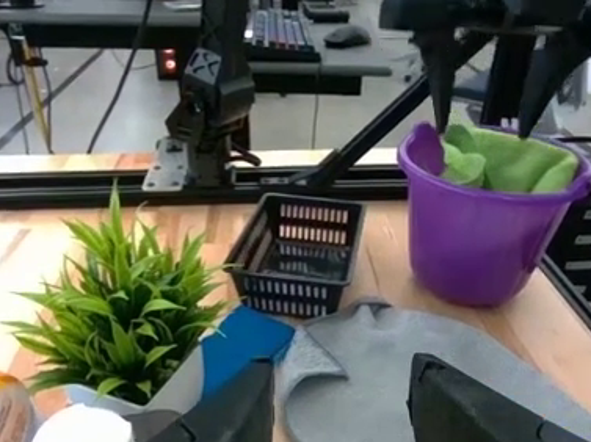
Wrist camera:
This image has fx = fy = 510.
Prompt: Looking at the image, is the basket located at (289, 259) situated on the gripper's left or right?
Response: Left.

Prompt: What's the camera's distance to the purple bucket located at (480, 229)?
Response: 42.4cm.

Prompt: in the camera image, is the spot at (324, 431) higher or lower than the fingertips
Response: Lower.

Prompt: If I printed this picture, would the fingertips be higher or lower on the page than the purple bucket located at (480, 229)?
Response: Lower.

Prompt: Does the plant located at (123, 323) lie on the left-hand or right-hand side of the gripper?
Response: Left.

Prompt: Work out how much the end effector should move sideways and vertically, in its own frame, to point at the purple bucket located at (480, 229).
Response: Right: 14.0cm, then down: 4.3cm.

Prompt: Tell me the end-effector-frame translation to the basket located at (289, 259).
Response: Left: 2.2cm, then down: 10.2cm, then forward: 42.9cm.

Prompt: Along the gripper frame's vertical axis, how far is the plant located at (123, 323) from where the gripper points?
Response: Down: 5.7cm.

